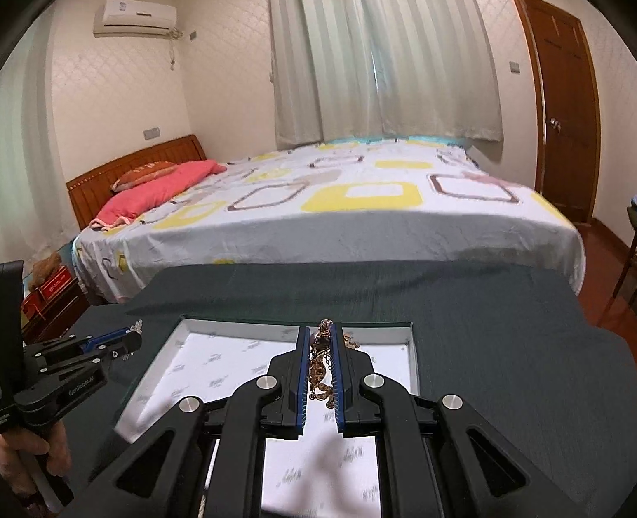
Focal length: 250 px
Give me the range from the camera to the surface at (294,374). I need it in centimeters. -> 8
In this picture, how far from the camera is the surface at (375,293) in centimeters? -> 39
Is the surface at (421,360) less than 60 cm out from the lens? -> Yes.
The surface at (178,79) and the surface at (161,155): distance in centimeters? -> 87
